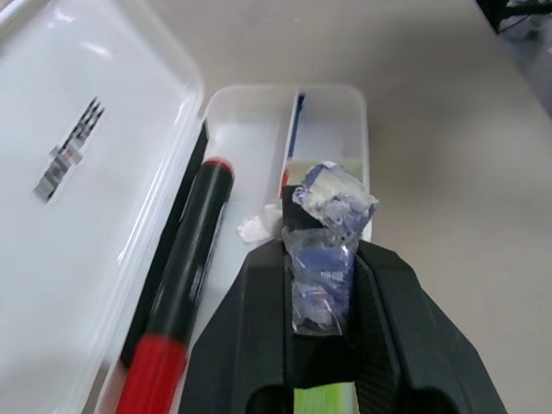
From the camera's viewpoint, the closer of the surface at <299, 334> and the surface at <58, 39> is the surface at <299, 334>.
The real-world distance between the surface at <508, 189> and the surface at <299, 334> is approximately 16.7 cm.
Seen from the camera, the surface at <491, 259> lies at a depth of 17.7 cm.
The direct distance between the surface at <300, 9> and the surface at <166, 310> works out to 28.1 cm.
